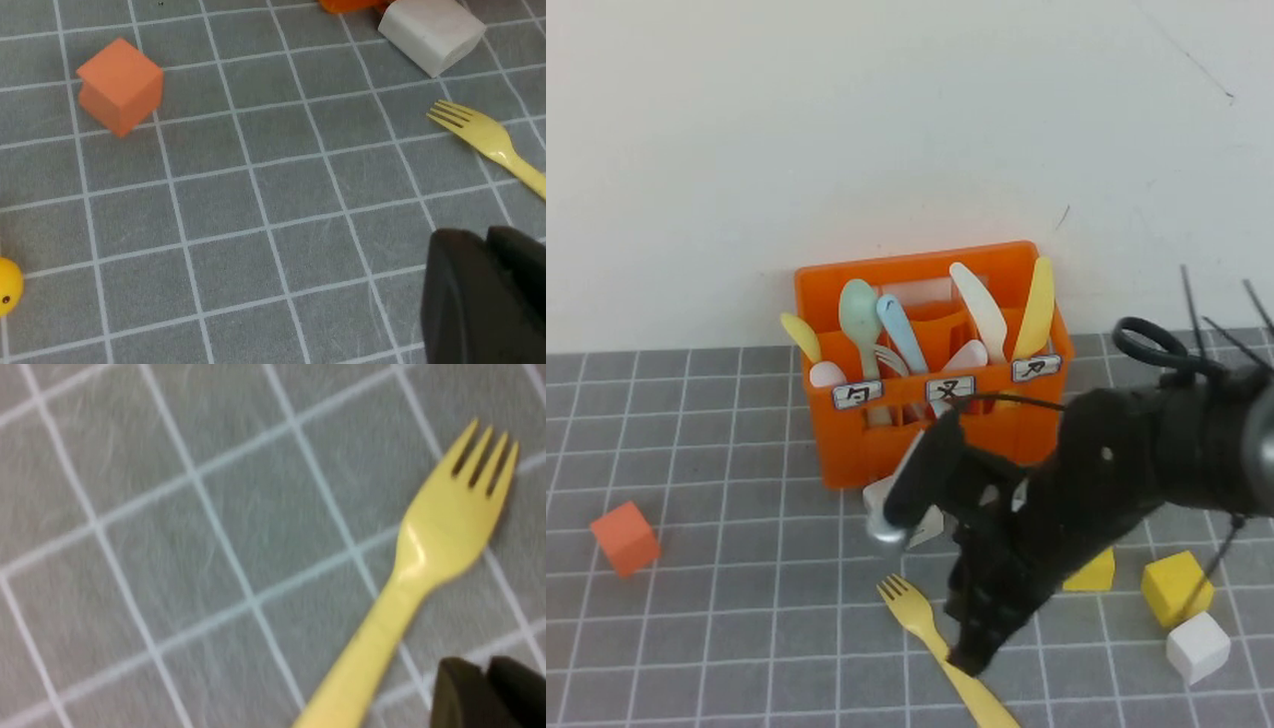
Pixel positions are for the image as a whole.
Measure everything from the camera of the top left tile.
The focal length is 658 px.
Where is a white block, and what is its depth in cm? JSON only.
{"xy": [432, 27], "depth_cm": 44.6}
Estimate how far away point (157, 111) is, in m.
0.417
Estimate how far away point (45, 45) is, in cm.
43.4
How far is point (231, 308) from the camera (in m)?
0.357
